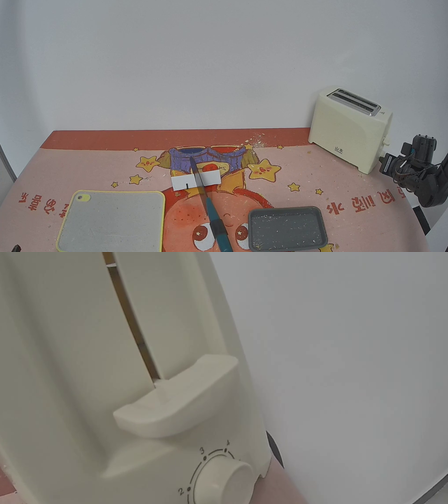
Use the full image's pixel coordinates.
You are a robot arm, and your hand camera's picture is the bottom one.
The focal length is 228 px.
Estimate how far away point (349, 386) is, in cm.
34.2
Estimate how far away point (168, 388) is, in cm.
8.4
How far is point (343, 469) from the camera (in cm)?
40.4
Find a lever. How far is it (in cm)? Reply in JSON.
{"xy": [178, 397], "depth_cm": 7.8}
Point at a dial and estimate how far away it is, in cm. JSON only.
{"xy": [224, 486], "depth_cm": 9.6}
